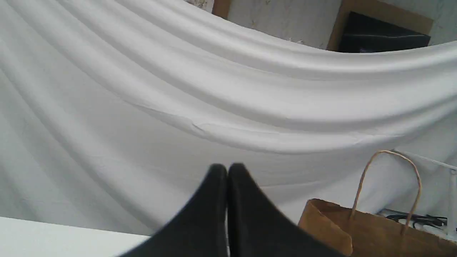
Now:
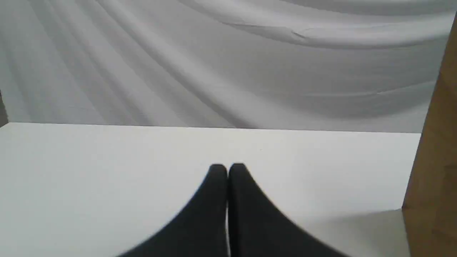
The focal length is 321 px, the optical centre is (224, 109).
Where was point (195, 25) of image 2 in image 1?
[95, 98]
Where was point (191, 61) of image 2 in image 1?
[84, 132]
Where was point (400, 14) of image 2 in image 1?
[283, 126]
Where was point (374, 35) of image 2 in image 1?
[261, 140]
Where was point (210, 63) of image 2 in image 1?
[104, 137]
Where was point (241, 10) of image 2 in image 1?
[147, 94]
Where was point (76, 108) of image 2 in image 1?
out of view
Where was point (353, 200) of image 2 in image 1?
out of view
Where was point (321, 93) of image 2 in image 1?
hidden
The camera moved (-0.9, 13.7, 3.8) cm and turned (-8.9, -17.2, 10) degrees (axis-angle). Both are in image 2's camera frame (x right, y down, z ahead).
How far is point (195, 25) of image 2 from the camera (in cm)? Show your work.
Same point in image 1: (95, 98)
Lens distortion: small
Corrected for the turn = (95, 98) rotated by (8.9, 17.2, -10) degrees = (192, 63)
Parallax in y = 63 - 25 = 38 px
Pixels from centre = 63 - 109 = -46 px
Depth = (focal length × move down - pixels from centre × move ahead) / parallax = (321 × 13.7 - (-46) × 3.8) / 38 = (4397.7 - (-174.8)) / 38 = 4572.5 / 38 = 120.3 cm
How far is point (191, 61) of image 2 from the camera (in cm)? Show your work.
Same point in image 1: (84, 132)
Lens distortion: small
Corrected for the turn = (84, 132) rotated by (8.9, 17.2, -10) degrees = (190, 96)
Parallax in y = 96 - 61 = 35 px
Pixels from centre = 96 - 109 = -13 px
Depth = (focal length × move down - pixels from centre × move ahead) / parallax = (321 × 13.7 - (-13) × 3.8) / 35 = (4397.7 - (-49.4)) / 35 = 4447.1 / 35 = 127.1 cm
